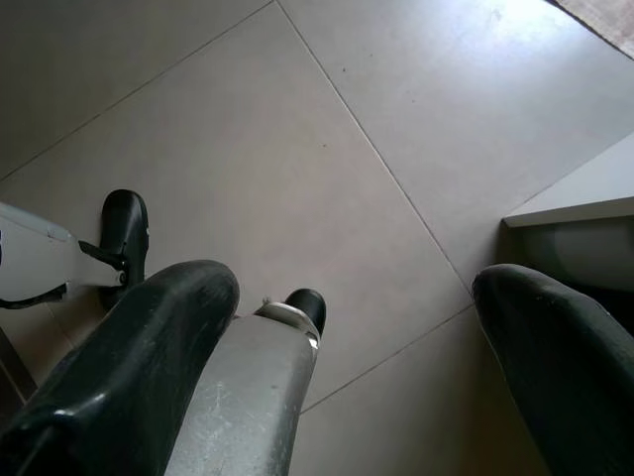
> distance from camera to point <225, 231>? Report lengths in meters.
0.634 m
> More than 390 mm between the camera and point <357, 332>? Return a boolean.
true
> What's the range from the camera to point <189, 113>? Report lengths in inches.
25.2 in
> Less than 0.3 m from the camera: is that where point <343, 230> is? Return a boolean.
false
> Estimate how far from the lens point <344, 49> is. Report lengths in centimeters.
63.6 cm
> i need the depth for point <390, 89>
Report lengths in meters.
0.632 m
